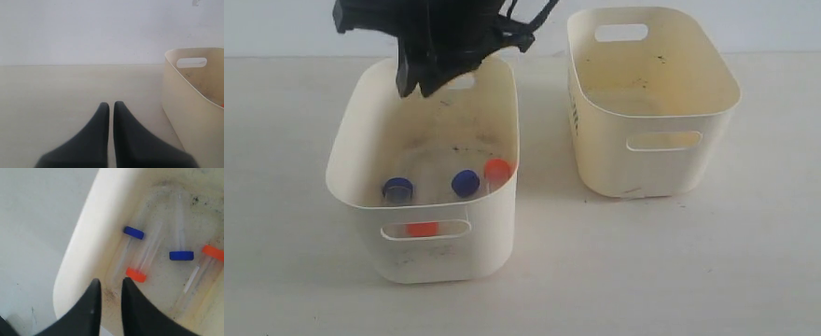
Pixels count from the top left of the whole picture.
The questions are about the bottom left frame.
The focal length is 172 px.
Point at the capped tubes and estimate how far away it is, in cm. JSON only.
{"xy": [181, 255], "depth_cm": 27.4}
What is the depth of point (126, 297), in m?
0.096
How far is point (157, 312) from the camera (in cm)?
7.7
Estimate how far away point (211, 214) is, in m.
0.271
